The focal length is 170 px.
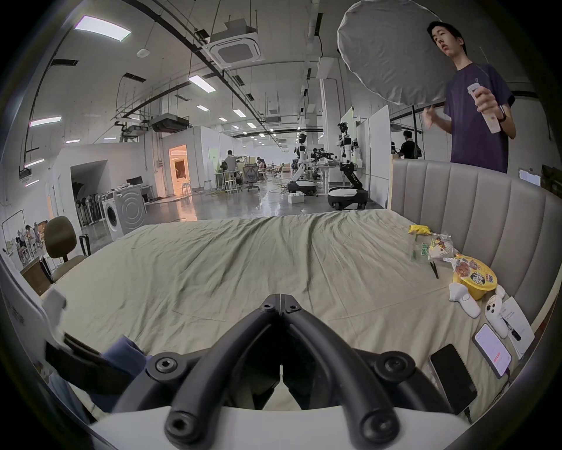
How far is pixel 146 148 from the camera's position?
5.336m

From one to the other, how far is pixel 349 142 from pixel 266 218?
2165mm

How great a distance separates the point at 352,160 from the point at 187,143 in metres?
6.789

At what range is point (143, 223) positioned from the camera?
218.5 centimetres

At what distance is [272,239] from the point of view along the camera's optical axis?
72.1cm

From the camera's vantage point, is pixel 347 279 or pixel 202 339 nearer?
pixel 202 339

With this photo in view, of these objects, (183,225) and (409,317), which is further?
(183,225)

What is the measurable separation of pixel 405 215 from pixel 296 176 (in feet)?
11.226

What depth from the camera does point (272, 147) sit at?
21.881ft

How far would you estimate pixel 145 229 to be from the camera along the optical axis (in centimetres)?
99.1

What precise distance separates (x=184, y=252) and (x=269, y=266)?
15.45 inches

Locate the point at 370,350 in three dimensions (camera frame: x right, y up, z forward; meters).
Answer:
(0.168, -0.235, 0.224)

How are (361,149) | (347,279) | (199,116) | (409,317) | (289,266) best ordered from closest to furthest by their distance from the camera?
(409,317)
(347,279)
(289,266)
(361,149)
(199,116)

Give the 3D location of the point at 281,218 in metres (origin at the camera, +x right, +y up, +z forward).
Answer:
(-0.002, 0.042, 0.996)

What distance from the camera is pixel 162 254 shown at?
2.030 ft

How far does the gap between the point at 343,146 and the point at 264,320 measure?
9.508 ft

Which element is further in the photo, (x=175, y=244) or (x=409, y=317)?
(x=175, y=244)

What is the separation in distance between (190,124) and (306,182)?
6247mm

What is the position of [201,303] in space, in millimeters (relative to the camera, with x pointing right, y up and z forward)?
(-205, -202, 367)

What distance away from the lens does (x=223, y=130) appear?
6858 mm

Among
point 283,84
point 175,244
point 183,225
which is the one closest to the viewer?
point 175,244

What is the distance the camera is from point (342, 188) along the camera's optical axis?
9.125ft

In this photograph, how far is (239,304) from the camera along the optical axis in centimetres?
37.2
